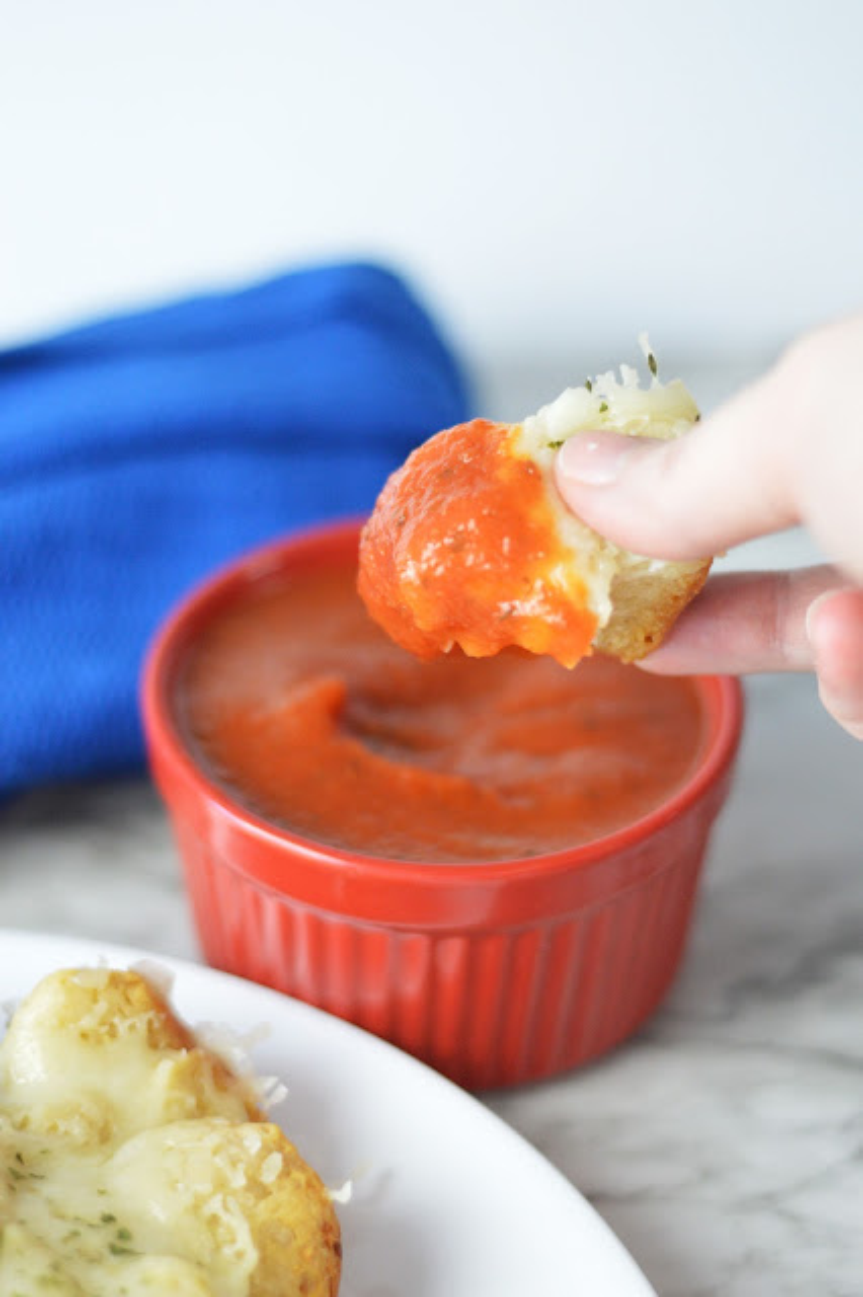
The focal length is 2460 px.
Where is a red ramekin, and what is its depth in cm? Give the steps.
Location: (436, 921)
Endpoints: (157, 783), (671, 981)
Apparent size = sqrt((671 - 157)**2 + (981 - 783)**2) = 551 px
Actual size ~ 8.1 cm
Distance = focal length * actual size / apparent size = 2460 * 8.1 / 551 = 36.2 cm
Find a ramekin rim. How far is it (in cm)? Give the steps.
Location: (391, 866)
Endpoints: (144, 671), (679, 813)
Apparent size = sqrt((679 - 144)**2 + (813 - 671)**2) = 554 px
Actual size ~ 8.3 cm
Distance = focal length * actual size / apparent size = 2460 * 8.3 / 554 = 36.9 cm
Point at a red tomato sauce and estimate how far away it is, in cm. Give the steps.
Location: (422, 732)
Endpoints: (183, 692), (685, 777)
Apparent size = sqrt((685 - 183)**2 + (777 - 692)**2) = 509 px
Actual size ~ 7.7 cm
Distance = focal length * actual size / apparent size = 2460 * 7.7 / 509 = 37.2 cm
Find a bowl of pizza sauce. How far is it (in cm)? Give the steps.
Location: (430, 819)
Endpoints: (146, 673), (681, 945)
Apparent size = sqrt((681 - 146)**2 + (945 - 673)**2) = 600 px
Actual size ~ 8.9 cm
Distance = focal length * actual size / apparent size = 2460 * 8.9 / 600 = 36.5 cm
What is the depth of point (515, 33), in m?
0.486
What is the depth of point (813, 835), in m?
0.429
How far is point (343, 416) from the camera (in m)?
0.448
